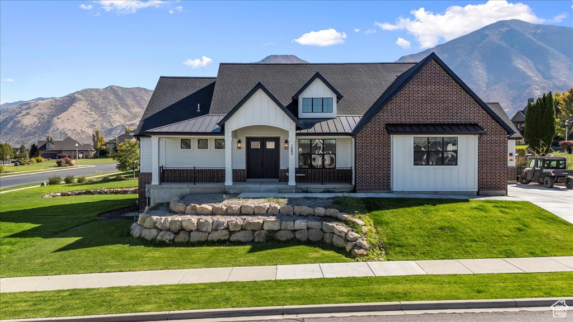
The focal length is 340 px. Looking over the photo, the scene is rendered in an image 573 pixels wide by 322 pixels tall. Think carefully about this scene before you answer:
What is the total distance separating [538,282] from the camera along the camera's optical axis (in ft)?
26.6

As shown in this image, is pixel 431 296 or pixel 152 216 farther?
pixel 152 216

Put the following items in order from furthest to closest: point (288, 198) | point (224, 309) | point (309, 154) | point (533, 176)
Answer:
point (533, 176) > point (309, 154) > point (288, 198) > point (224, 309)

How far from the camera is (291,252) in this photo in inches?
420

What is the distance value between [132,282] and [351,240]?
21.1 feet

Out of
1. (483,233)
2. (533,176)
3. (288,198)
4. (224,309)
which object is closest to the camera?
(224,309)

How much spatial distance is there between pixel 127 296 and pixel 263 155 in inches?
458

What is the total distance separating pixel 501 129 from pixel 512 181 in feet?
36.0

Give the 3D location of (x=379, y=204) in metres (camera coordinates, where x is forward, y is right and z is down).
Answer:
(13.40, 3.67, 1.74)

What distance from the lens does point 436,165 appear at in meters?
15.7

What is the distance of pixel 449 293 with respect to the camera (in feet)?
24.6

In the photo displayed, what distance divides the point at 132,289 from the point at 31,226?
35.3 ft

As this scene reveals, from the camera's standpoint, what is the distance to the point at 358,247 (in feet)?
34.7

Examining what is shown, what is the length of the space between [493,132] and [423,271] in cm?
1002

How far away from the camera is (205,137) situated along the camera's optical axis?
17828 millimetres

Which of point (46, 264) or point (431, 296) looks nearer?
point (431, 296)

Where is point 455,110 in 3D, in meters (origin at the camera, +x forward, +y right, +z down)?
(15.96, 8.00, -2.39)

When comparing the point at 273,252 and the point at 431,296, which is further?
the point at 273,252

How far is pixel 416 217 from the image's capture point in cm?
1225

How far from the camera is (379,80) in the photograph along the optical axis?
21969mm

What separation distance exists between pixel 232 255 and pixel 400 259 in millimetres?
5169

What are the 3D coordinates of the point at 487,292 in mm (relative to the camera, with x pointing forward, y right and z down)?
(7559, 4502, 2949)

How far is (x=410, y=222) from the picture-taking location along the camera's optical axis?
11859 mm
